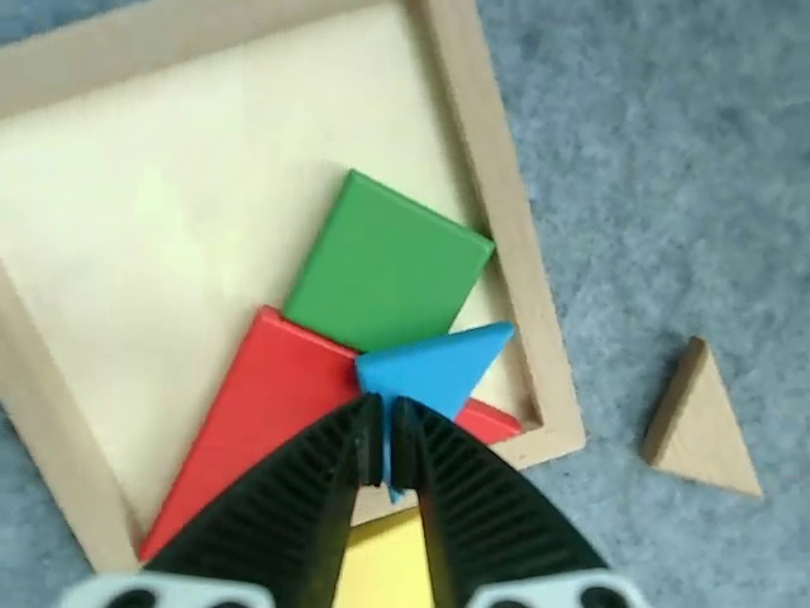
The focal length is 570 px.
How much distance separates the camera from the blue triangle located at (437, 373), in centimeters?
12.1 cm
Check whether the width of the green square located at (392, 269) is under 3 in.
yes
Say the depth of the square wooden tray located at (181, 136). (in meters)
0.119 m
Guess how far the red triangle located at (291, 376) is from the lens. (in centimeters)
12.5 cm
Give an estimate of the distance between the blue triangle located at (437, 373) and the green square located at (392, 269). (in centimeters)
2.4 cm
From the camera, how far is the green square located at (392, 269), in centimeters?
12.2 cm
